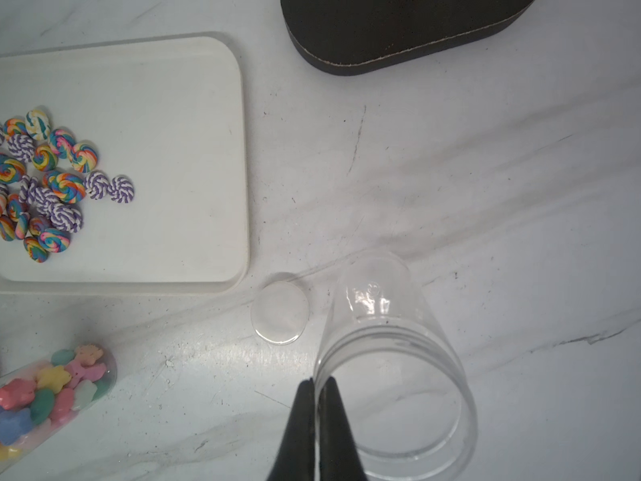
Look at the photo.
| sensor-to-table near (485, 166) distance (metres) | 0.24 |
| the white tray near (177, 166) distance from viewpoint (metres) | 0.26 |
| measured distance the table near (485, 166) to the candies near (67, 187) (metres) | 0.40 |
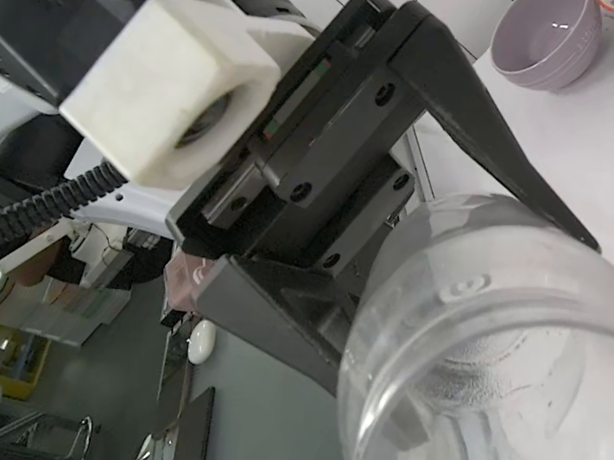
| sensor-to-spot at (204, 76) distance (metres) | 0.11 |
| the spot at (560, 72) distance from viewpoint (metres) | 0.49 |
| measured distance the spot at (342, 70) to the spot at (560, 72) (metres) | 0.40 |
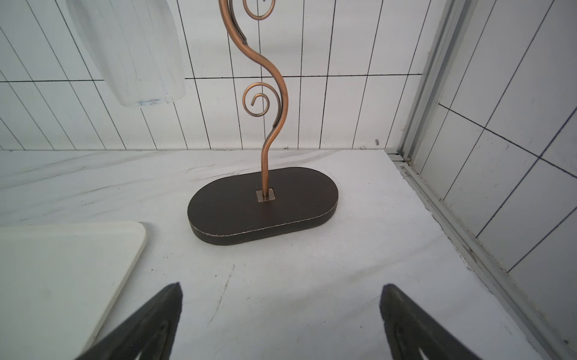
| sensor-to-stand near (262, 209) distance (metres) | 0.28 |
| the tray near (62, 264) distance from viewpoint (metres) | 0.24 |
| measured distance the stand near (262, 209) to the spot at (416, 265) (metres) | 0.19 |
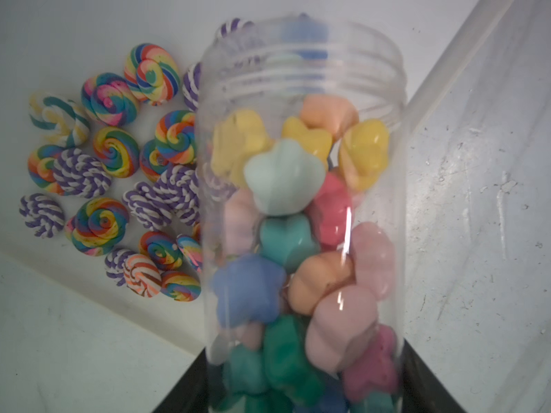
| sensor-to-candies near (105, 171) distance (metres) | 0.15 |
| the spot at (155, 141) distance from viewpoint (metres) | 0.13 |
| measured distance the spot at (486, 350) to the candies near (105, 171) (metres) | 0.29 |
